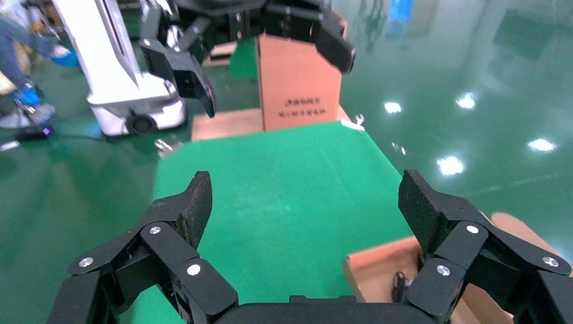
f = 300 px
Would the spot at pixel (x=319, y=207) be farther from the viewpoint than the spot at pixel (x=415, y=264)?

Yes

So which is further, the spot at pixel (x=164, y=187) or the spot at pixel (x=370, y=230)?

The spot at pixel (x=164, y=187) is farther.

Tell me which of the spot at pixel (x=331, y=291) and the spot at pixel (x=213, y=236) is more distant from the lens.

I think the spot at pixel (x=213, y=236).

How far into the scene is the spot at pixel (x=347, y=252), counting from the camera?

57.1 centimeters.

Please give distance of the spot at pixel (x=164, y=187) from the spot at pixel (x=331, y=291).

My estimate is 45.5 centimeters.

